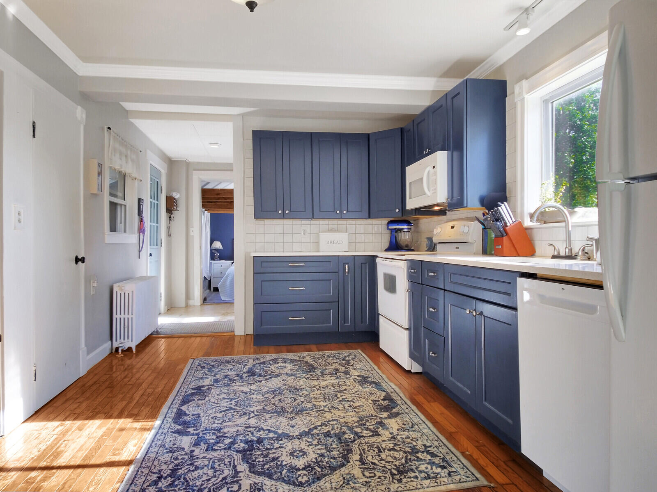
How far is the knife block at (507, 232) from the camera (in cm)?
276.4
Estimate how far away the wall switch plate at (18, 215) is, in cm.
239.0
